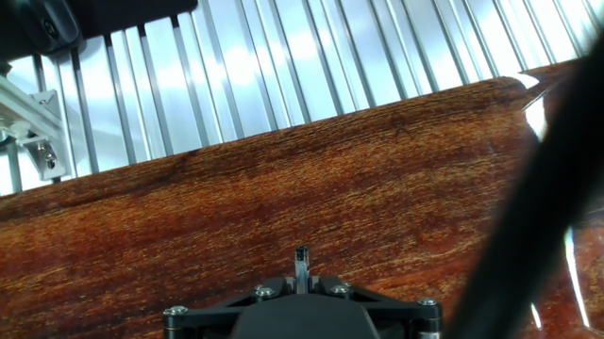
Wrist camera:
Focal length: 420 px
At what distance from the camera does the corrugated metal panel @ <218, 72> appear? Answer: ~50.5 centimetres
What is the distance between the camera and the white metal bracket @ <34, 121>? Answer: ~41.3 centimetres
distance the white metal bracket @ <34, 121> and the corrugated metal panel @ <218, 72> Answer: ~19.6 centimetres
